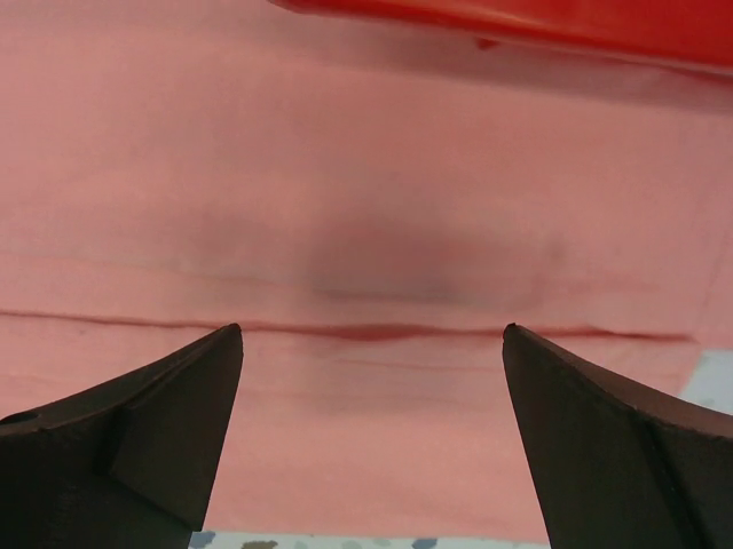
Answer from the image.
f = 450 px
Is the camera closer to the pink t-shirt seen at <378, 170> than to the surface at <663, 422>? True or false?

false

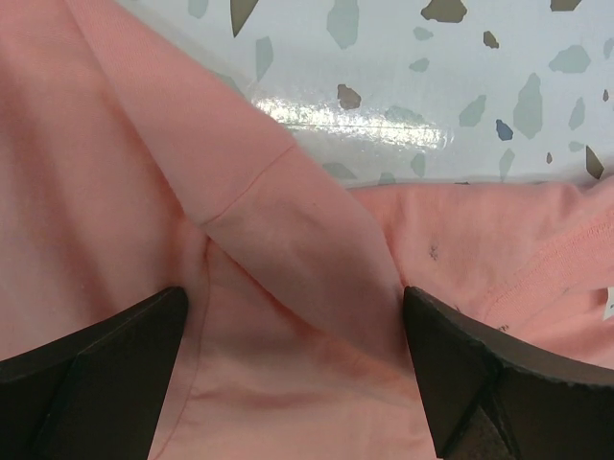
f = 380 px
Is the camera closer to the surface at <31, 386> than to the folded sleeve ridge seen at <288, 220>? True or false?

true

